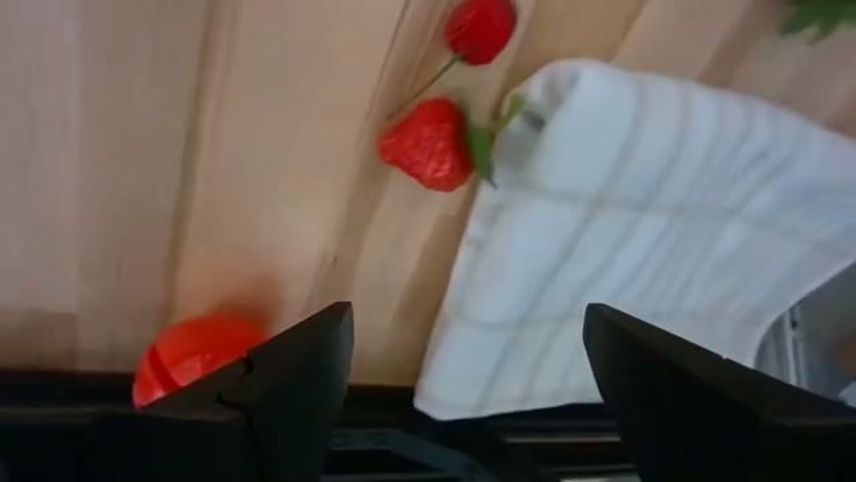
Answer: to be horizontally centred in the photo, the white cloth @ column 666, row 212 moves left.
For the white cloth @ column 666, row 212 to get to the red ball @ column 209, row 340, it must be dragged across the image to the left.
best vertical move in the frame to get away from the red ball: up
In image terms, the vertical direction the white cloth @ column 666, row 212 must move to reach the red ball is down.
